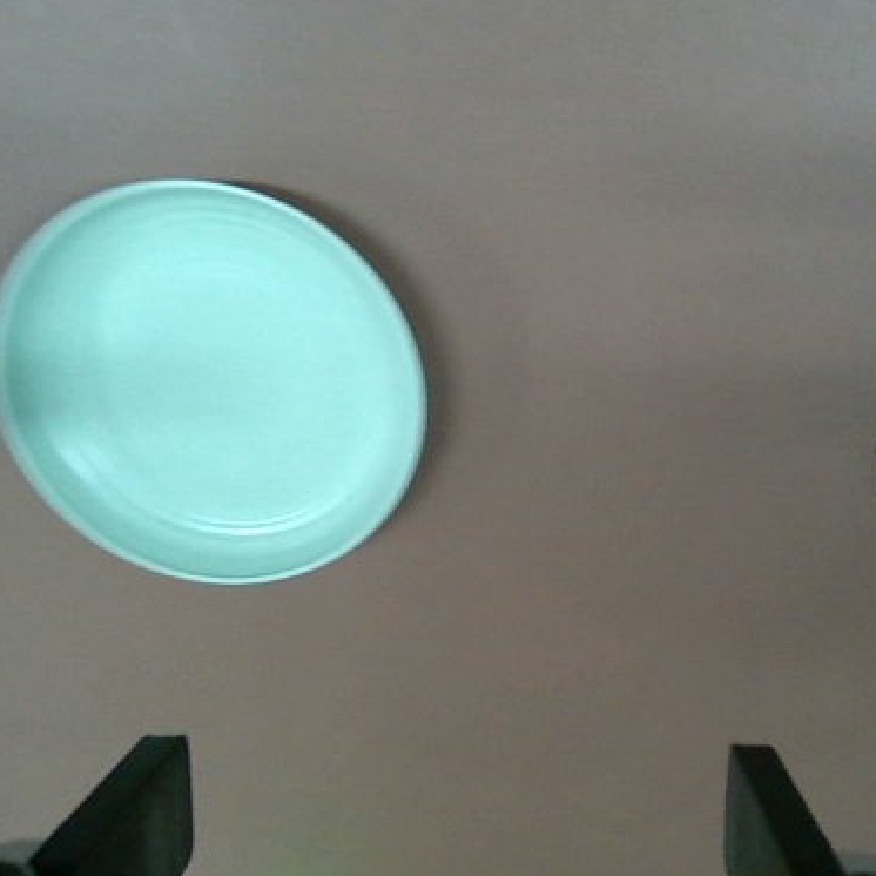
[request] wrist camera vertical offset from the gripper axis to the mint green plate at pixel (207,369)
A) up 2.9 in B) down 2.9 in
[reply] A
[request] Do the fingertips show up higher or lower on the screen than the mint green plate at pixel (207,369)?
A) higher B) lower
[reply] B
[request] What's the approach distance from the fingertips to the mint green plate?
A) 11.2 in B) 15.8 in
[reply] A
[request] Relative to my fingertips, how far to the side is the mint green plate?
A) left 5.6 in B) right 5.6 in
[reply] A
